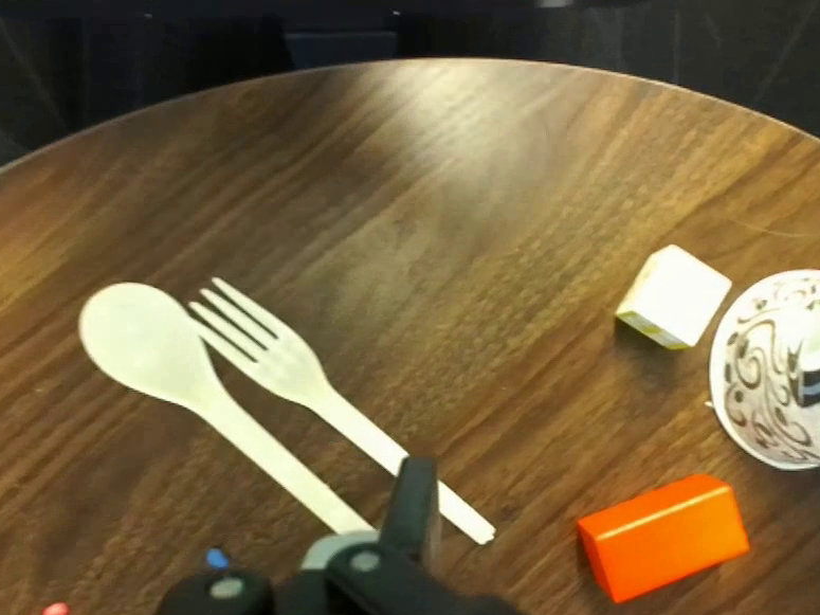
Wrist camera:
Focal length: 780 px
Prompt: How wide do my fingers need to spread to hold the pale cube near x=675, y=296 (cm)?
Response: 3.4 centimeters

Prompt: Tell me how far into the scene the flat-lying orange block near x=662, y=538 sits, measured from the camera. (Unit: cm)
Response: 30.8 centimeters

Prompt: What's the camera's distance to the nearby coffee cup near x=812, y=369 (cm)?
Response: 27.5 centimeters

